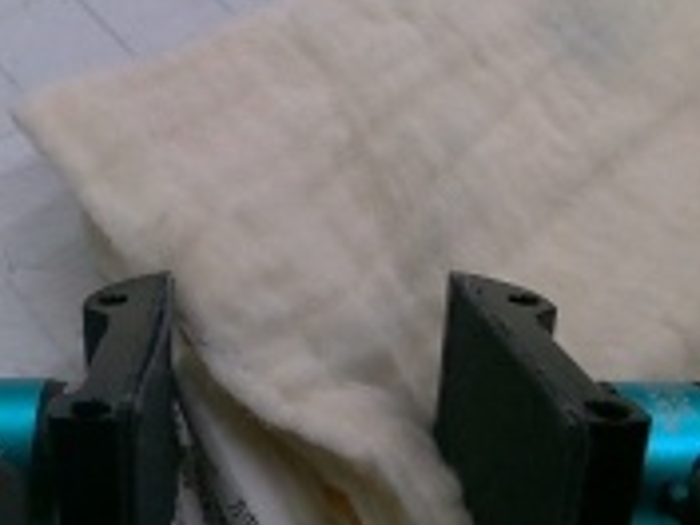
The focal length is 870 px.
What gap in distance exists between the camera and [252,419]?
0.094m

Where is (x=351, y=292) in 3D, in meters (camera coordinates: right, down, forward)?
(0.000, 0.004, 0.104)

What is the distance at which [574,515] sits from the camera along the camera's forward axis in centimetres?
7.1

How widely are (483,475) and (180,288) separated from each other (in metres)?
0.039

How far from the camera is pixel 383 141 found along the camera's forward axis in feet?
0.401

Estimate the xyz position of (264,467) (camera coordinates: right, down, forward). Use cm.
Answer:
(-0.9, 2.2, 9.1)

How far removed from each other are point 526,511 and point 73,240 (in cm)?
7.3

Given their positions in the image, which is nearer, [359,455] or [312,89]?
[359,455]

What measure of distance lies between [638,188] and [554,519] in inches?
2.61

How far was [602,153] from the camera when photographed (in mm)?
129

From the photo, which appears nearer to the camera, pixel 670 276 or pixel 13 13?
pixel 670 276

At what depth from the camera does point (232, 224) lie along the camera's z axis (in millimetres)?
106

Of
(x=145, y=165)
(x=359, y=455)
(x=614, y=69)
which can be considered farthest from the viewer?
(x=614, y=69)

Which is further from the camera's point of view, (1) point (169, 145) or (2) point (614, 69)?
(2) point (614, 69)

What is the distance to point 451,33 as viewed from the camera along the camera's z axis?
0.141 metres

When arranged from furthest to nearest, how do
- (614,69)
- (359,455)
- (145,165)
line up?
(614,69)
(145,165)
(359,455)

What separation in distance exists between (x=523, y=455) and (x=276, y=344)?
1.26 inches

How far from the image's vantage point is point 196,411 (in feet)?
0.307

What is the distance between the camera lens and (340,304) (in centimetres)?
10.2

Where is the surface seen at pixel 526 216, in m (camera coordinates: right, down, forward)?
(0.023, -0.006, 0.118)

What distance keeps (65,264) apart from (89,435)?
0.059 meters

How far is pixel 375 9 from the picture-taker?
0.467ft

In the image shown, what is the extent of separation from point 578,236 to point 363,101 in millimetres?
35
